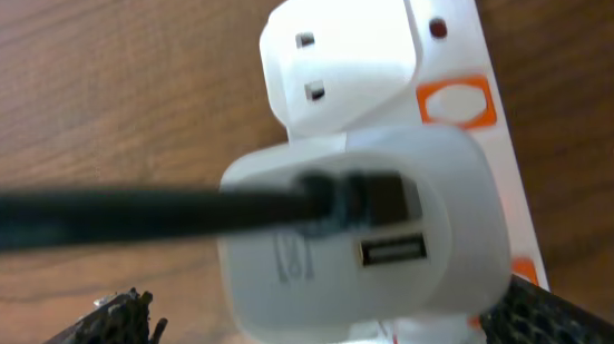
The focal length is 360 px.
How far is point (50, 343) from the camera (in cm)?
6.9
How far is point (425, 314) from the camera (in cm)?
7.4
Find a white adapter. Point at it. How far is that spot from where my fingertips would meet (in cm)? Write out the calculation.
Where the fingertips would meet: at (300, 314), depth ≈ 9.5 cm
White adapter: at (308, 290), depth ≈ 8.1 cm
Ahead = object depth − fingertip depth = 8.1 − 9.5 = -1.4 cm
Right of the fingertips ≈ 0.2 cm
Down from the fingertips ≈ -1.1 cm
Total distance = √(ahead² + right² + down²) = √((-1.4)² + 0.2² + (-1.1)²) = 1.8 cm
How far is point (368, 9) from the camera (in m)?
0.110
